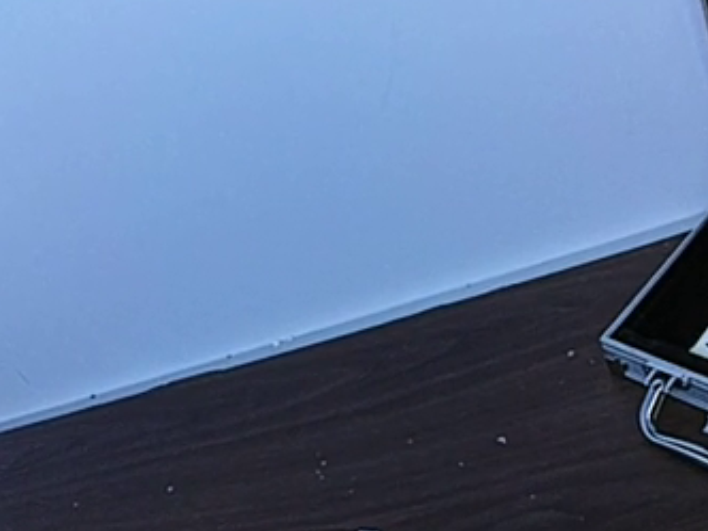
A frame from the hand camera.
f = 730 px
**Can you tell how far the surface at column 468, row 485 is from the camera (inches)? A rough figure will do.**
18 in

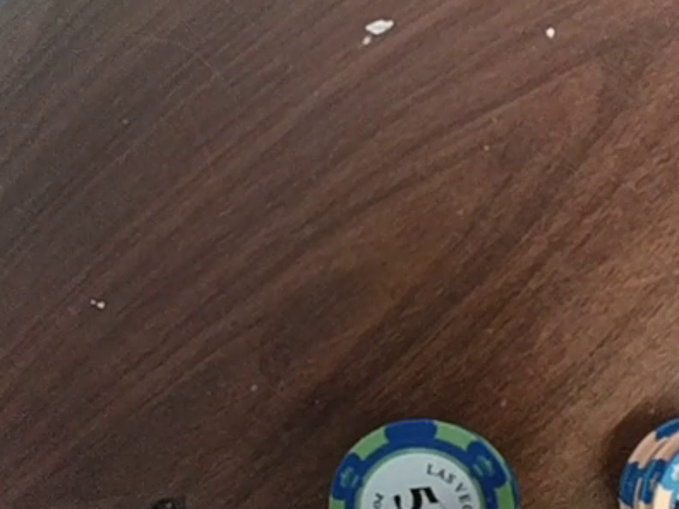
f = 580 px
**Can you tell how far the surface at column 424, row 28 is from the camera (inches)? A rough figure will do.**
7 in

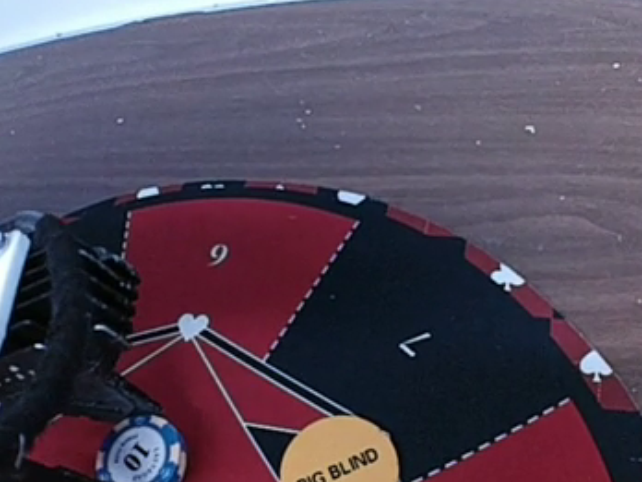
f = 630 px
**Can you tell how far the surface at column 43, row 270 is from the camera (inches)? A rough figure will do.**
6 in

